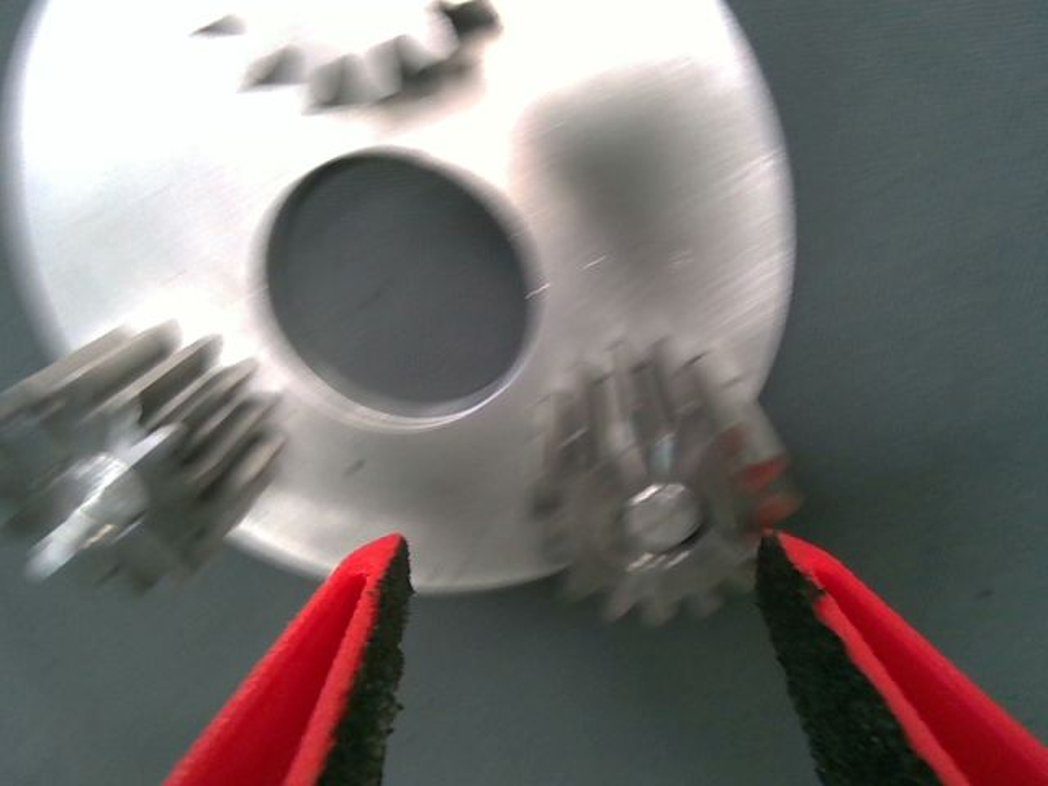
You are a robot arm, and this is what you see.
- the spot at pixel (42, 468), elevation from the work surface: 35 mm.
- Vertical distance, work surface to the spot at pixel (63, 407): 35 mm.
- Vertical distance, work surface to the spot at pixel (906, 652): 66 mm.
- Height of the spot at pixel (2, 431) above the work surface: 36 mm.
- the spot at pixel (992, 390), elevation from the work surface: 0 mm.
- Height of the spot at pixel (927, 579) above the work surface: 0 mm.
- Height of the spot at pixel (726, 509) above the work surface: 27 mm.
